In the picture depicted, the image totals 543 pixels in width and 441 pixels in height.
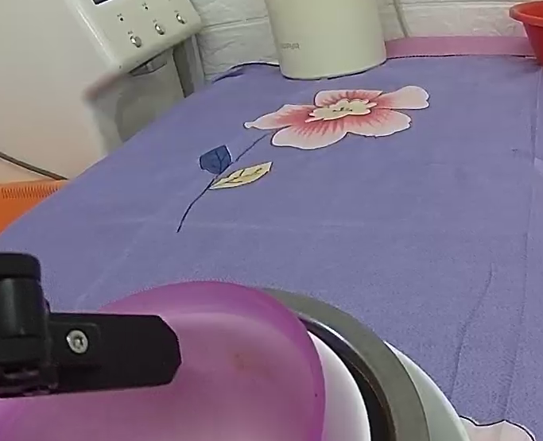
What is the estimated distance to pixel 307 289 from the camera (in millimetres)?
289

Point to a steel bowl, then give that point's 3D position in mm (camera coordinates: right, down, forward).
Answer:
[401,418], at (25, 37, 106)

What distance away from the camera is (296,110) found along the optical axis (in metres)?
0.56

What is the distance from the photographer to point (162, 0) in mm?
740

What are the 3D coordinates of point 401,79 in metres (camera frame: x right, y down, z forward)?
(0.133, -0.146, 0.587)

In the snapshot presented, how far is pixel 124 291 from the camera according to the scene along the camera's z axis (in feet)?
1.05

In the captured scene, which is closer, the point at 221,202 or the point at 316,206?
the point at 316,206

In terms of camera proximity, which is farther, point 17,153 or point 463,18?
point 17,153

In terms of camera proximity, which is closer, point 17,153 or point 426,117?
point 426,117

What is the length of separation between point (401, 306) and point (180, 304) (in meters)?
0.15

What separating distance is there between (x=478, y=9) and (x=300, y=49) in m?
0.24

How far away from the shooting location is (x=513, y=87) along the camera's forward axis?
517 mm

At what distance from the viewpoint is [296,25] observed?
64.2cm

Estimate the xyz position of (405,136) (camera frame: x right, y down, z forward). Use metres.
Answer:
(0.103, -0.067, 0.446)

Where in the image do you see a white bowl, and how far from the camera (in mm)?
(345, 435), 101 mm

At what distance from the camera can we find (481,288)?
26.2 centimetres

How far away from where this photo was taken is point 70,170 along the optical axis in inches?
29.32

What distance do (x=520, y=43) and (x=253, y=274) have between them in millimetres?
517

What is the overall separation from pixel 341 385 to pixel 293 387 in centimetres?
1.2

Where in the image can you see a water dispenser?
(35, 36)
